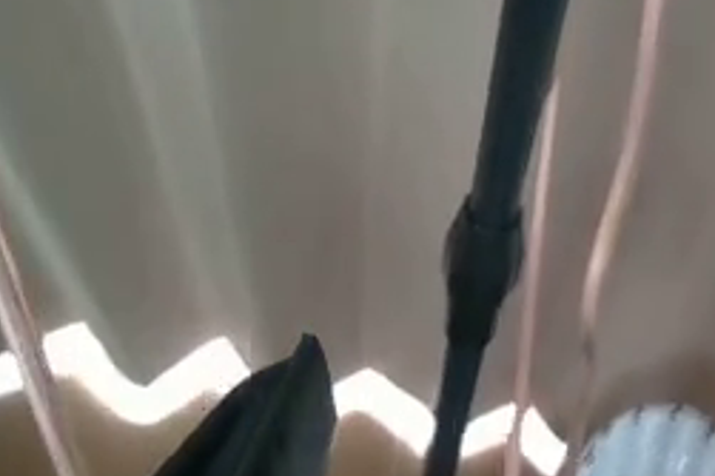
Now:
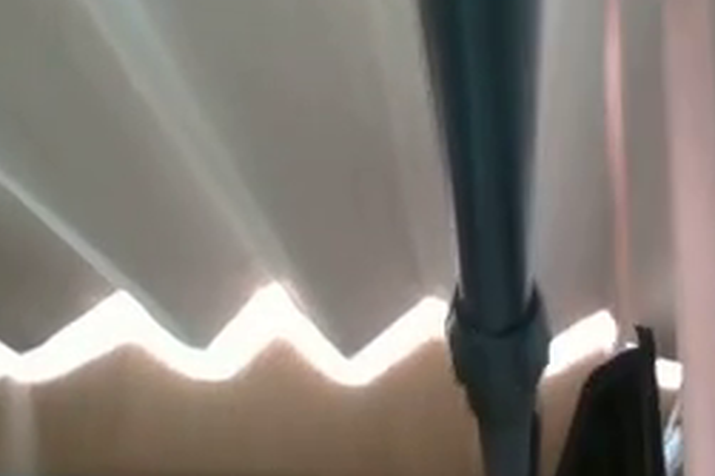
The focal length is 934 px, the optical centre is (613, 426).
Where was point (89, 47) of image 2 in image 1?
[121, 81]
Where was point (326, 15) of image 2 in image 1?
[332, 86]
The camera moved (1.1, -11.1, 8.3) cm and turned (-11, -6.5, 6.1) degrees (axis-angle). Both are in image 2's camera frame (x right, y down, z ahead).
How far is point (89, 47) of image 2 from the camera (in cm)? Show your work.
Same point in image 1: (121, 81)
Lens distortion: too large to triangulate
Depth by eye ≈ 58.9 cm
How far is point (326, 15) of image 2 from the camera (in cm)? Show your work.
Same point in image 1: (332, 86)
Lens distortion: small
Without the rotation = (332, 86) rotated by (11, 6.5, -6.1) degrees = (378, -91)
Parallax in y = -91 - 15 = -106 px
Pixels from centre = -91 - 426 = -517 px
Depth = (focal length × move down - pixels from centre × move ahead) / parallax = (934 × (-11.1) - (-517) × 8.3) / (-106) = (-10367.4 - (-4291.1)) / (-106) = -6076.3 / (-106) = 57.3 cm
